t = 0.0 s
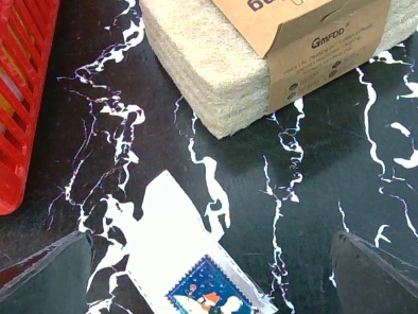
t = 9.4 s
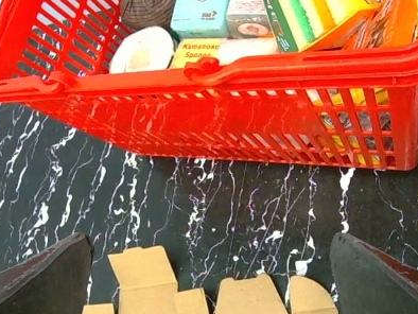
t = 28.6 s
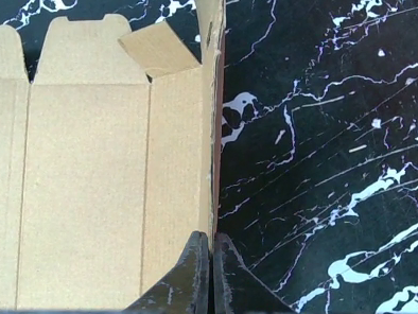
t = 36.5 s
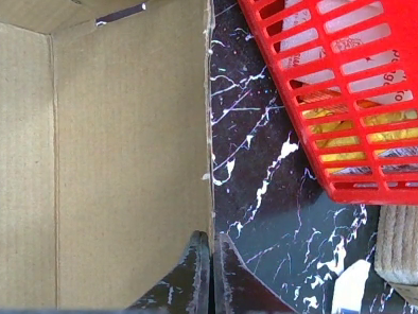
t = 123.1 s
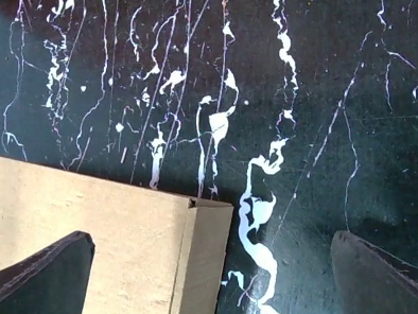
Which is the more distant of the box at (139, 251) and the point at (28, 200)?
the point at (28, 200)

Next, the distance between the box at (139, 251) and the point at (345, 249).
roughly 126 millimetres

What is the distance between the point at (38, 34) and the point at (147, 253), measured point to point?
roughly 232 millimetres

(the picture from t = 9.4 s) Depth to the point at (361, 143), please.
roughly 367 millimetres

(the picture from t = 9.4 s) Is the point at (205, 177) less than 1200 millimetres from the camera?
yes

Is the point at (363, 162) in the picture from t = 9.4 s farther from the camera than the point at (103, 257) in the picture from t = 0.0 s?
yes

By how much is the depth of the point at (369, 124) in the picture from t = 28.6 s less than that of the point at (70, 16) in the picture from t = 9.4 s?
250 millimetres

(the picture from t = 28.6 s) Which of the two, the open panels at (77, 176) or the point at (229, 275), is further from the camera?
the open panels at (77, 176)

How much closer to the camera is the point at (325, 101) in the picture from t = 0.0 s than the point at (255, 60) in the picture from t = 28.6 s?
46 millimetres

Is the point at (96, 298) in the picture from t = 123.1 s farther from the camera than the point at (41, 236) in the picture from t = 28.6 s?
no

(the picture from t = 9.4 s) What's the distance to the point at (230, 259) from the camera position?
roughly 484 millimetres

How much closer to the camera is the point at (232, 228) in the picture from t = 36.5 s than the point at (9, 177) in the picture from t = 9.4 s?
463 millimetres

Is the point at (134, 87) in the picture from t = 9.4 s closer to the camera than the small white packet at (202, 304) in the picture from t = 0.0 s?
no

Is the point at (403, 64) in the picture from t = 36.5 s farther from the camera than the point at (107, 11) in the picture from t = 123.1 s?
no

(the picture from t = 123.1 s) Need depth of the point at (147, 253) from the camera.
roughly 222 millimetres

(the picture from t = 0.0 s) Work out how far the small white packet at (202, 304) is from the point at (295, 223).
roughly 63 millimetres

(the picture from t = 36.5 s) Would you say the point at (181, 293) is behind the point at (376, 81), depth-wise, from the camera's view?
no

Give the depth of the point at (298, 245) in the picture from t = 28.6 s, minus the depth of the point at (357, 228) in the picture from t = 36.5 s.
-163 millimetres

